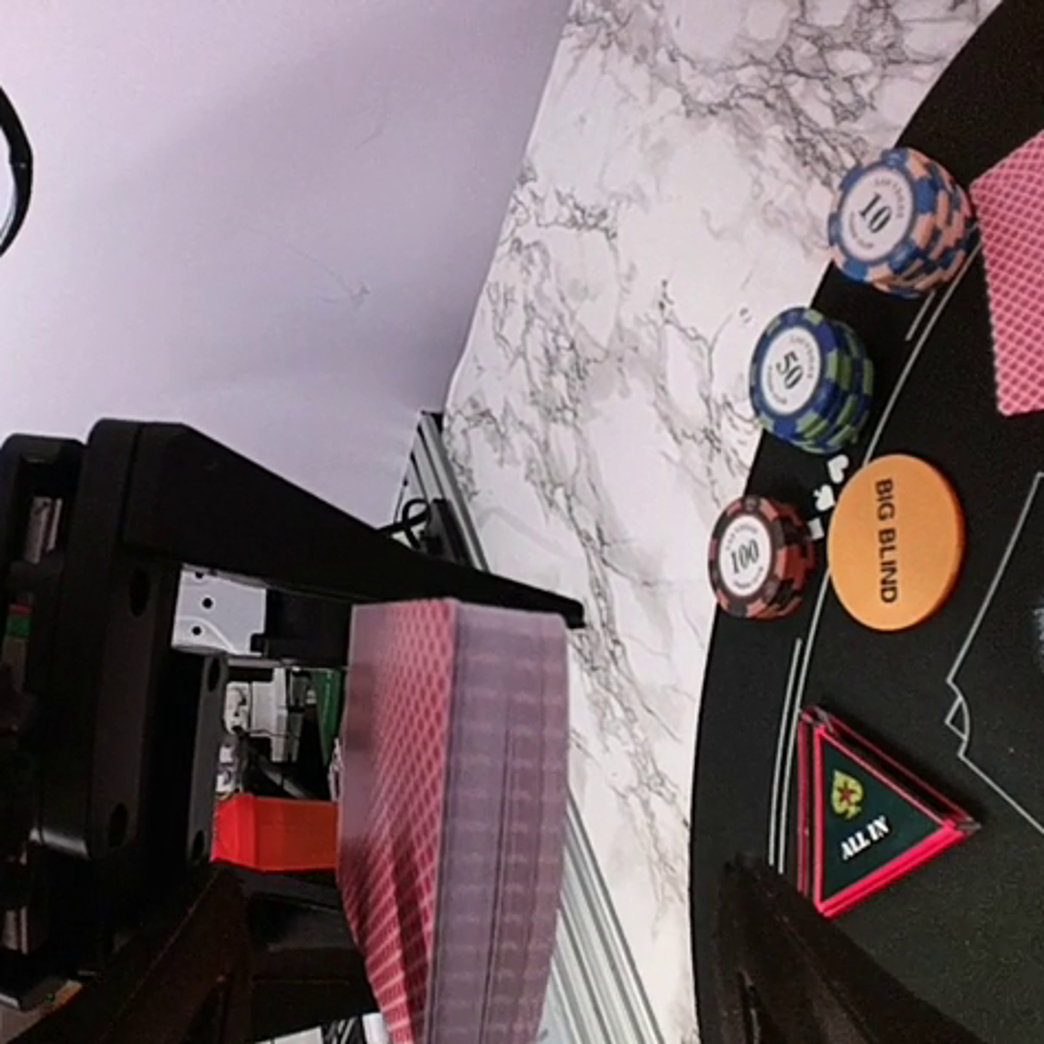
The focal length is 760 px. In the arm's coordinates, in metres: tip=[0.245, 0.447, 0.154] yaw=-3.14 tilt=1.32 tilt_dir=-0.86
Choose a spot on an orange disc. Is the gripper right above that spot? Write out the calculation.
Orange disc: at (897, 522)
Going straight down, the gripper lands at: (484, 907)
Offset right in the image ≈ -0.023 m (as if seen from straight overhead; perspective puts the point's pixel right of the landing spot)
Offset up in the image ≈ 0.081 m
Image right, in the arm's axes = (cos(yaw), sin(yaw)) = (cos(-3.14), sin(-3.14)) = (-1.000, -0.002)
Image up, in the arm's axes = (-sin(yaw), cos(yaw)) = (0.002, -1.000)
Move = offset right · image right + offset up · image up = -0.023 · (-1.000, -0.002) + 0.081 · (0.002, -1.000) = (0.023, -0.081) m
New position = tip + move = (0.245, 0.447) + (0.023, -0.081) = (0.268, 0.366) m
Length of the move = √(0.023² + (-0.081)²) = 0.084 m
Lined up (within 0.02 m)? 0.084 ≥ 0.02, so no
